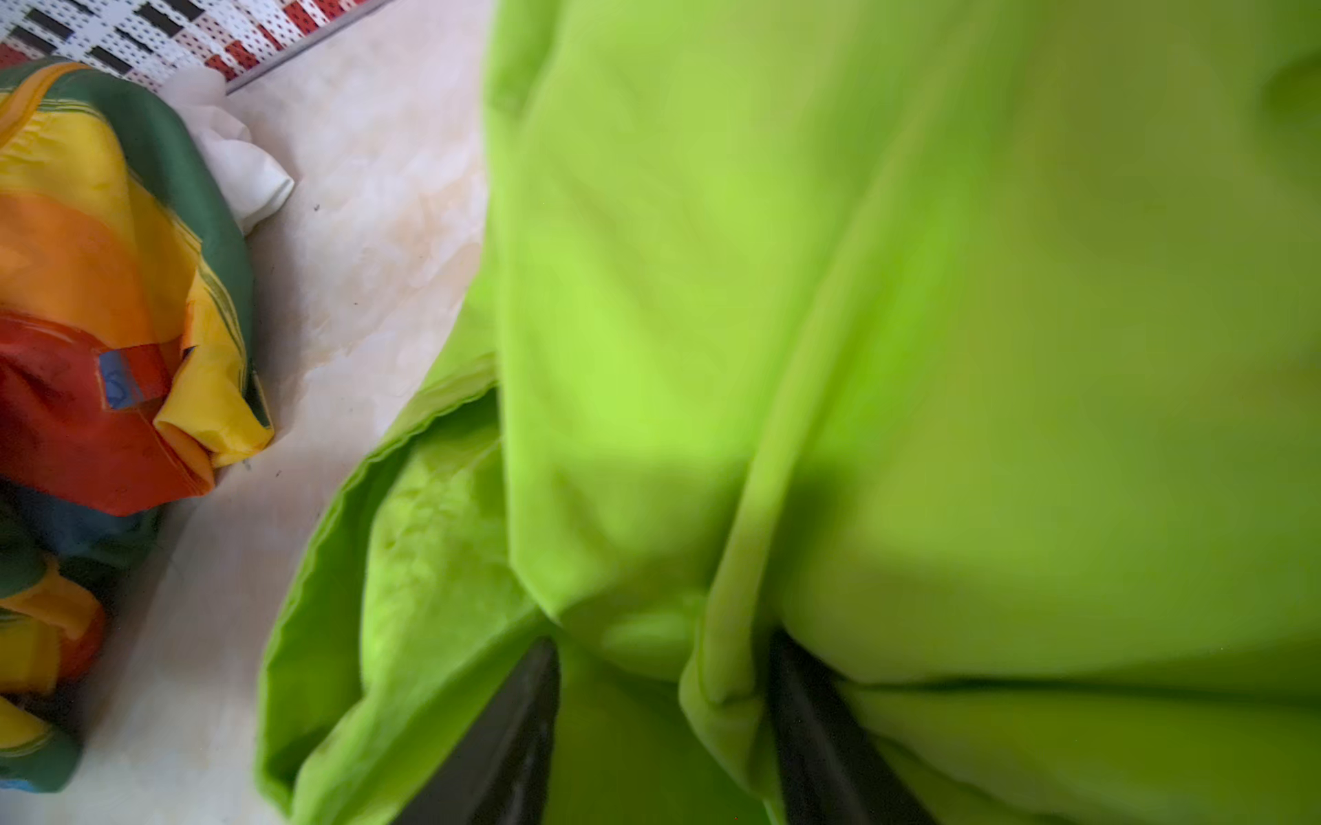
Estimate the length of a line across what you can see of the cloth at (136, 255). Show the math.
Physical span: about 22.2 cm
Edge pixels: (136, 86), (136, 513)
Span in the image = 513 - 86 = 427 px
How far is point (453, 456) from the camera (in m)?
0.12
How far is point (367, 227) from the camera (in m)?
0.26
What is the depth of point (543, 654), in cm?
8.8
